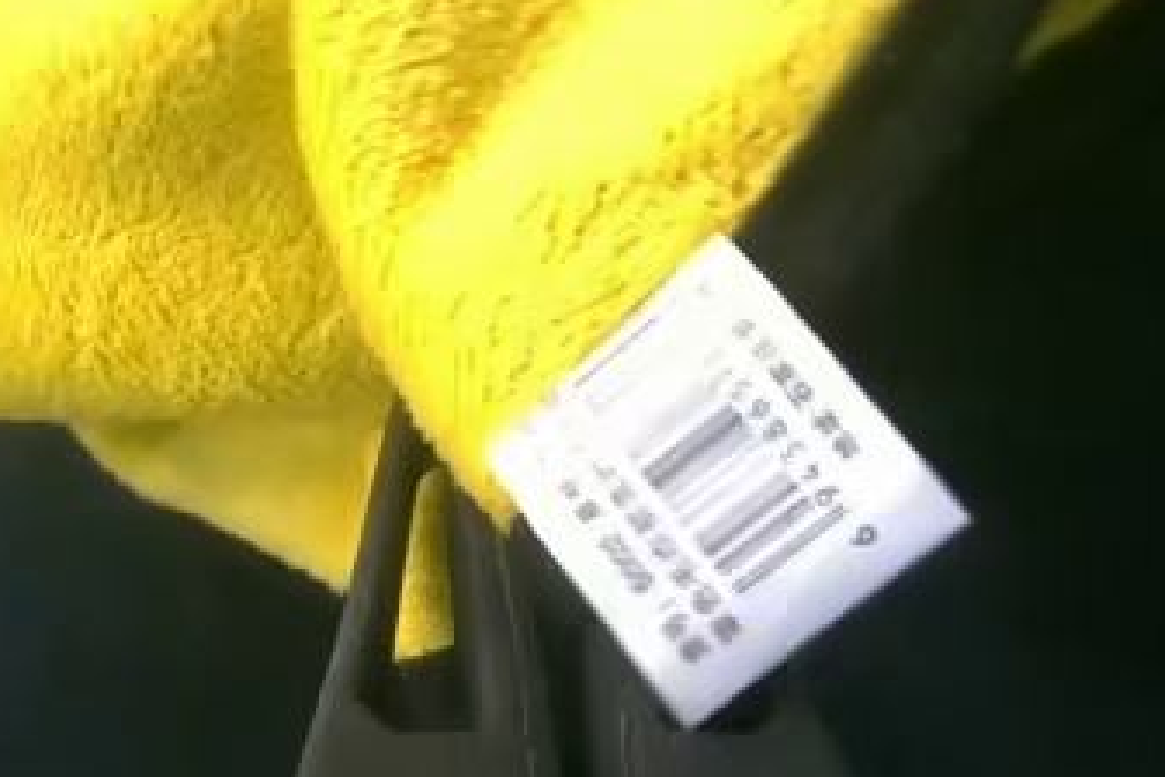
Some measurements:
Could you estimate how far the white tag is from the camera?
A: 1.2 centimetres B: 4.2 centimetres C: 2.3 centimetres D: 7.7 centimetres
D

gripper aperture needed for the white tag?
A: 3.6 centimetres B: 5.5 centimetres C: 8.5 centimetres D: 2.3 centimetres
D

